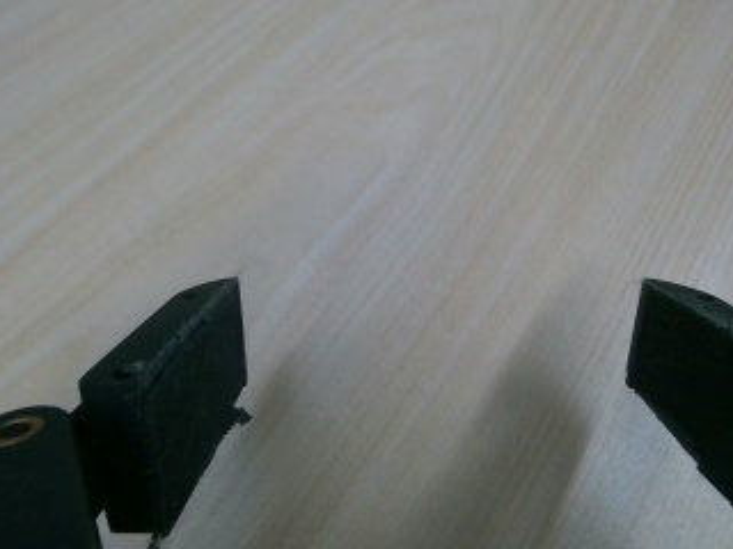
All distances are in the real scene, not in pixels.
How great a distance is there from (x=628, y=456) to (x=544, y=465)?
19 mm

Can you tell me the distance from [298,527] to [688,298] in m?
0.09

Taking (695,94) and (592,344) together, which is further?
(695,94)

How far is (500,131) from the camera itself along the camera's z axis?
143mm

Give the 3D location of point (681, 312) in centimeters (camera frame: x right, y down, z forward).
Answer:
(5.2, 0.6, 7.9)

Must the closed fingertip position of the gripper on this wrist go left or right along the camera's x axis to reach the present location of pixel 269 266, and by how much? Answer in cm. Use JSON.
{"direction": "left", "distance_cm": 4.1}

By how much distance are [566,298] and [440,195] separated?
43 mm

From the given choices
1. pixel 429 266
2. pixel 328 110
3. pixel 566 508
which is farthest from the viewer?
pixel 328 110

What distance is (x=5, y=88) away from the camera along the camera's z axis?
15.2 centimetres

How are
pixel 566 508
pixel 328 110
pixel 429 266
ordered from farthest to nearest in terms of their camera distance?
pixel 328 110 > pixel 429 266 > pixel 566 508

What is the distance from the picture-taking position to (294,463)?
0.351 ft

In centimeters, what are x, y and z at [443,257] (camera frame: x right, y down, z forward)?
(2.0, -0.4, 12.6)

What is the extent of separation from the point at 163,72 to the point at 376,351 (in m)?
0.11

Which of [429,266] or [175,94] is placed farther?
[175,94]

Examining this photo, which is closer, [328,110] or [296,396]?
[296,396]

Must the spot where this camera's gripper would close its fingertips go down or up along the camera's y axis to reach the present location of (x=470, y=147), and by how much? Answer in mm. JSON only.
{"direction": "up", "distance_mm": 43}

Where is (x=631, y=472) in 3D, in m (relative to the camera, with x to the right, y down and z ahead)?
(0.058, 0.043, 0.104)

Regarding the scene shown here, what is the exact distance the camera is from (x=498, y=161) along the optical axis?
0.14 m

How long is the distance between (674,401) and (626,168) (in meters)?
0.08

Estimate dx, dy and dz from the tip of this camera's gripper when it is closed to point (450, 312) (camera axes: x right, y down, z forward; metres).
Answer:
(0.004, 0.003, 0.008)

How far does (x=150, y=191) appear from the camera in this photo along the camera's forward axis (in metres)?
0.14

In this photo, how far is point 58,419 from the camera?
0.06 meters

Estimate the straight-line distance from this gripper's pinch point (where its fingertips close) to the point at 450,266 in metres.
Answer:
0.02

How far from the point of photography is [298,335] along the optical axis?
119 mm

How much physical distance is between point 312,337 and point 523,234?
0.06 metres

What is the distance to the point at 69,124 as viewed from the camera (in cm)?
14.6

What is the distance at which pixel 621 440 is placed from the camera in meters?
0.11
